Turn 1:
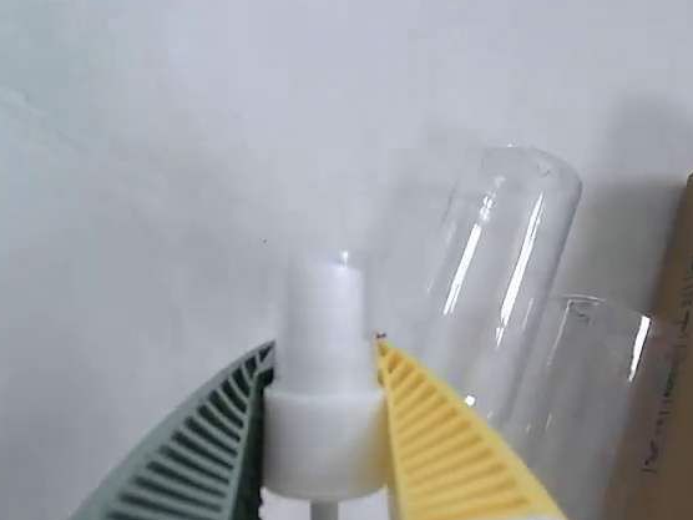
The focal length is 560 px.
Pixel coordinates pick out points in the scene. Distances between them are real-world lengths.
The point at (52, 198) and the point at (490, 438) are 7.4 inches apart.
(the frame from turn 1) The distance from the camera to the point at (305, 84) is 9.2 inches.
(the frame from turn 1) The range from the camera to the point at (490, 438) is 3.9 inches.
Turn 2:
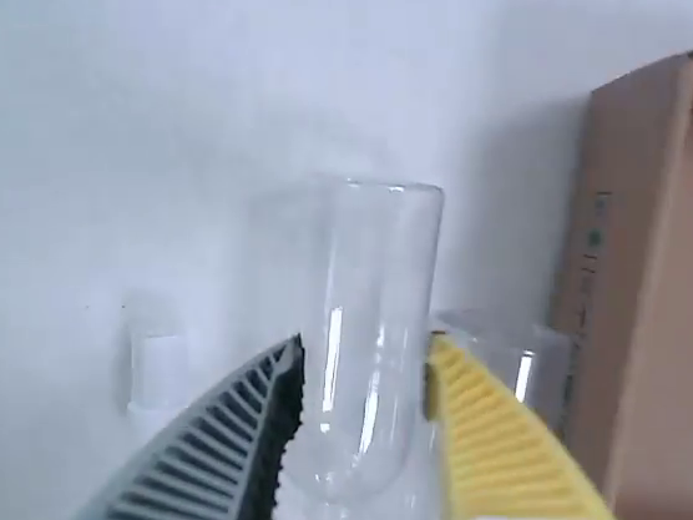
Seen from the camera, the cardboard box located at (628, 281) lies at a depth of 5.5 inches.
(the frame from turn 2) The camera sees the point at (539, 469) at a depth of 3.5 inches.
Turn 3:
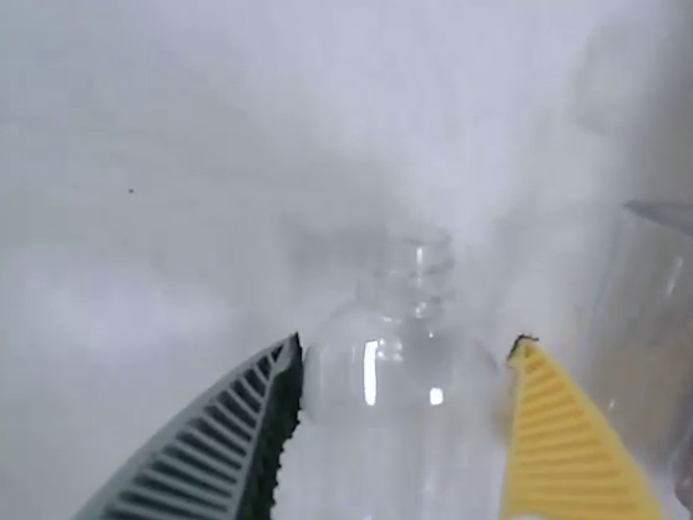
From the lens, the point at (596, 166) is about 4.9 inches away.
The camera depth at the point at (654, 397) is 5.6 inches.
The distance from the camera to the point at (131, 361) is 5.5 inches.
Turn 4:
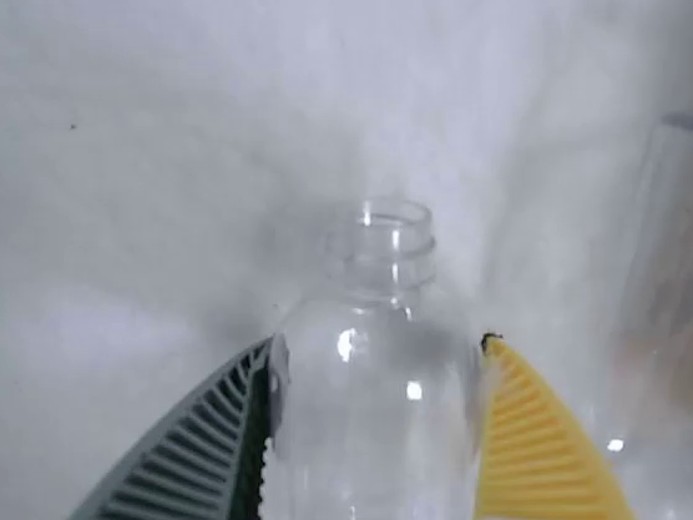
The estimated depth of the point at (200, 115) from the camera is 4.4 inches.
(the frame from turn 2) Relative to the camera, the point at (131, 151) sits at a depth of 7.4 inches.
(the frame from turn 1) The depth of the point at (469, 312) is 8.2 inches.
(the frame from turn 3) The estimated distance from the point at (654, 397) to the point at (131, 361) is 5.1 inches.
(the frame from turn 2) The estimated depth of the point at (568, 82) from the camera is 7.2 inches.
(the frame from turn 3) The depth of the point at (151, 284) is 5.2 inches.
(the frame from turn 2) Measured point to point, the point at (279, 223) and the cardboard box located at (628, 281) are 4.2 inches apart.
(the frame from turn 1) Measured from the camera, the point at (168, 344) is 7.9 inches away.
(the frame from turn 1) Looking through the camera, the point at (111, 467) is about 7.5 inches away.
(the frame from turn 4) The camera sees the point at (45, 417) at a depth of 5.4 inches.
